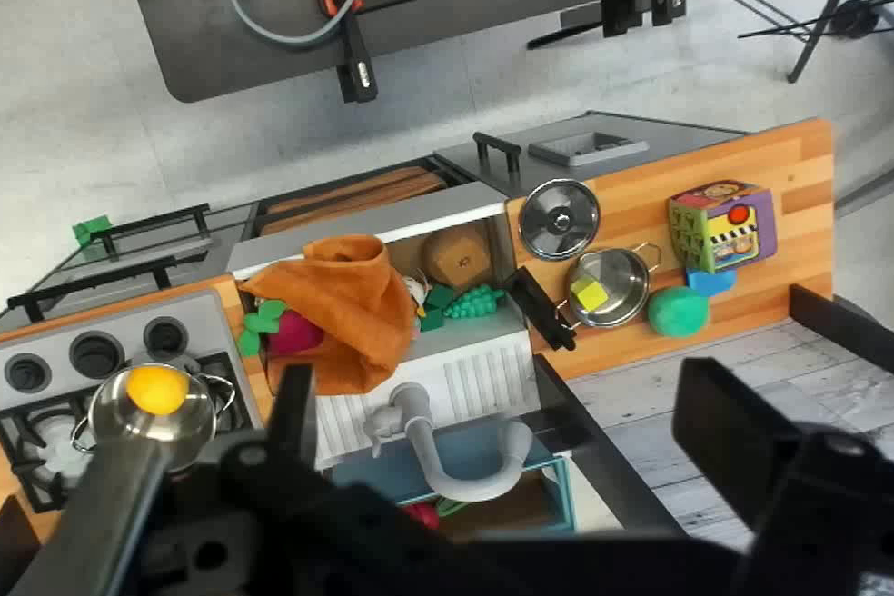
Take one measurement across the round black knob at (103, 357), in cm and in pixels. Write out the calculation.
Actual span ≈ 5.5 cm
Edges: (71, 357), (122, 357)
Apparent span = 122 - 71 = 51 px
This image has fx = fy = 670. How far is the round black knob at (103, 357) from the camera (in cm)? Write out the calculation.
Depth = focal length · actual span / apparent span = 670 · 5.5 / 51 = 72.3 cm
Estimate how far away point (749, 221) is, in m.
0.719
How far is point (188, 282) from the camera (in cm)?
76.4
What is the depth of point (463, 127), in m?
1.256
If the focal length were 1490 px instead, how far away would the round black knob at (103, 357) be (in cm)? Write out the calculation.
Depth = focal length · actual span / apparent span = 1490 · 5.5 / 51 = 160.7 cm
